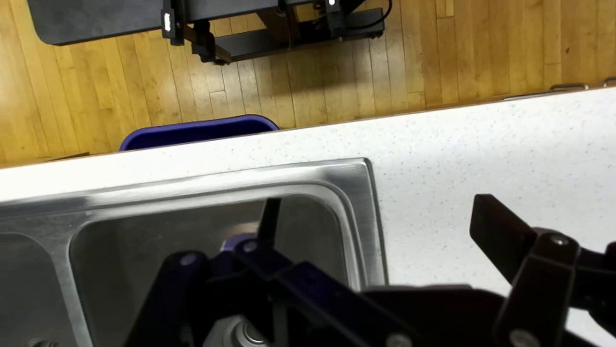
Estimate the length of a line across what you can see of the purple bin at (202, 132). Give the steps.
Physical size ≈ 34.9 cm
Edge pixels: (122, 141), (272, 121)
Size in the image = √((272 − 122)² + (141 − 121)²) = 151 px
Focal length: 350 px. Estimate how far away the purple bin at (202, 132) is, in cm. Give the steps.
Distance from the camera = focal length × physical size ÷ size in the image = 350 × 34.9 ÷ 151 = 80.9 cm
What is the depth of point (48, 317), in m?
0.499
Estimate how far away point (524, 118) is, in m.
0.402
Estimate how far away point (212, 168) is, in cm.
42.7
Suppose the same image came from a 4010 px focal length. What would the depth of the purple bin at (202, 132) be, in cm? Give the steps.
Distance from the camera = focal length × physical size ÷ size in the image = 4010 × 34.9 ÷ 151 = 926.8 cm
